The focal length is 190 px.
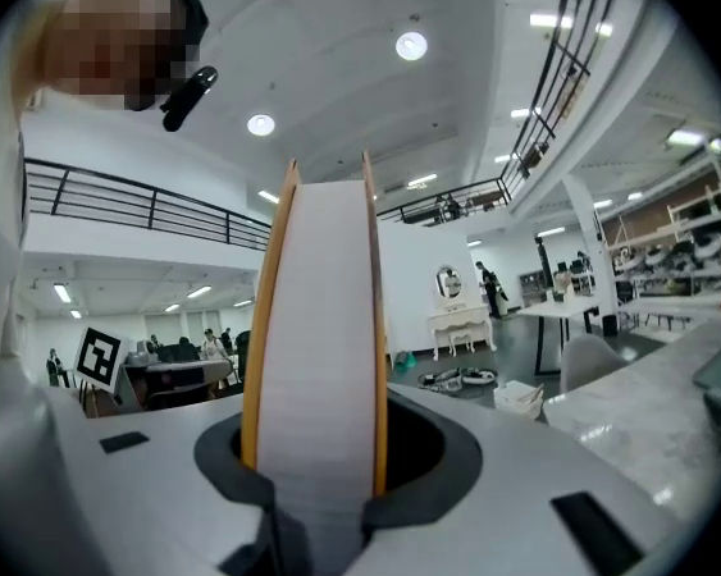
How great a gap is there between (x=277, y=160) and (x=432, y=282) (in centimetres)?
527.0

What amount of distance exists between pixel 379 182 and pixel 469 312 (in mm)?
6363

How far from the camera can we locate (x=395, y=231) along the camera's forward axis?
360.2cm

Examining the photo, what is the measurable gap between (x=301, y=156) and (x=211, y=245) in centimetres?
398.0

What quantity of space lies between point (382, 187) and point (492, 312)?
6135 millimetres

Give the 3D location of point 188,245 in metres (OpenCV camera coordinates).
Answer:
(-2.721, -0.694, 2.372)

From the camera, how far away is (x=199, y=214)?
2.831 meters

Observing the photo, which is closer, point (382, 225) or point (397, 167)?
point (382, 225)

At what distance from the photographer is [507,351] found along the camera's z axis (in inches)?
99.05

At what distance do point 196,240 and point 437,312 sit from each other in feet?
14.201

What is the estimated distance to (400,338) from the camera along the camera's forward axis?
139.88 inches

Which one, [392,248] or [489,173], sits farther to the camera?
[489,173]

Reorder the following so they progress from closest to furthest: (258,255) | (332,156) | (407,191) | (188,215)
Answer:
1. (188,215)
2. (258,255)
3. (332,156)
4. (407,191)

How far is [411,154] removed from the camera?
5872mm

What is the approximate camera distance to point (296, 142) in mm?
4400

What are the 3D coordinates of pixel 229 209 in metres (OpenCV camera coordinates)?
(-2.928, -1.804, 3.629)

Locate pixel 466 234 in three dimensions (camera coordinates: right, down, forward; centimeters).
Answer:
(268.0, -132.0, 449.9)

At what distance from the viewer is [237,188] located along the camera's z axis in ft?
12.926

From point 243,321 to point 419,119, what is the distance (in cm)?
954.9

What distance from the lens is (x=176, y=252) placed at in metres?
2.160

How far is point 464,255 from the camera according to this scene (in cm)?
325.0

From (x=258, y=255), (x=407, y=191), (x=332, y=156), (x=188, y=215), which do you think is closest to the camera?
(x=188, y=215)

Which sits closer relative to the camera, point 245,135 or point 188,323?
point 245,135
